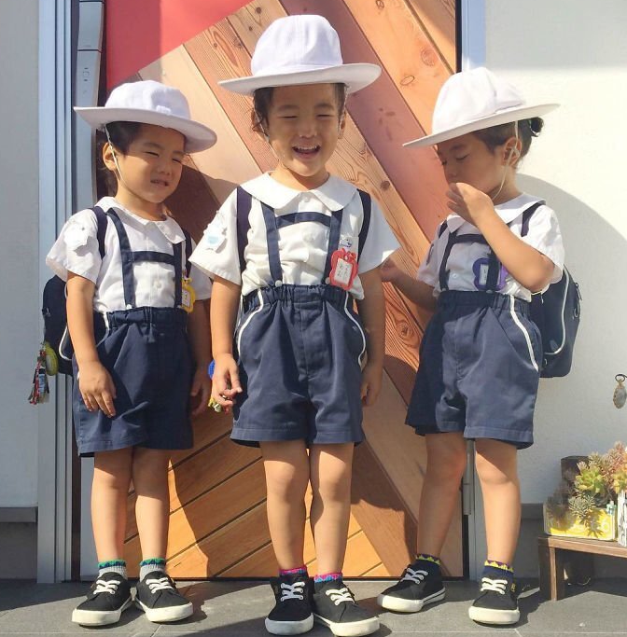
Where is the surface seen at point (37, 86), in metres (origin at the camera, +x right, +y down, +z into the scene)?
(-0.89, -0.75, 2.51)

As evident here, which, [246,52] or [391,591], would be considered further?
[246,52]

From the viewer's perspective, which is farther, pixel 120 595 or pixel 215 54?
pixel 215 54

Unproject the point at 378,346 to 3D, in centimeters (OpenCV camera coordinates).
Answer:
(18, 8, 217)

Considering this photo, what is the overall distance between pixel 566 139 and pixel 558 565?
1.32 meters

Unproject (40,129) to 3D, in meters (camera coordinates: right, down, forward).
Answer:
(-0.88, -0.61, 2.49)

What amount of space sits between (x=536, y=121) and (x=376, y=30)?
62cm

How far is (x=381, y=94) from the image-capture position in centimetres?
251

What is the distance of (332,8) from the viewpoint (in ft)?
8.27

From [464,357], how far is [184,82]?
1276mm

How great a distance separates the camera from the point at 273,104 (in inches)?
82.5

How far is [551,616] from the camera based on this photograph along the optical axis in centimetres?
206

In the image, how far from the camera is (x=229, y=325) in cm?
212

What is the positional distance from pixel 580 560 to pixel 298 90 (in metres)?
1.62

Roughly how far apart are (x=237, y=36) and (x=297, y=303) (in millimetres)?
1040

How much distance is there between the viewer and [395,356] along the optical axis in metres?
2.50

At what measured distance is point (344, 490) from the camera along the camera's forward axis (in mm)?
2036

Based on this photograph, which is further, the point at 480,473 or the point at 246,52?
the point at 246,52

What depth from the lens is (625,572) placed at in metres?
2.43

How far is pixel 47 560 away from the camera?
243 centimetres

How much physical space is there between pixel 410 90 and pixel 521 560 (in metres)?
1.54
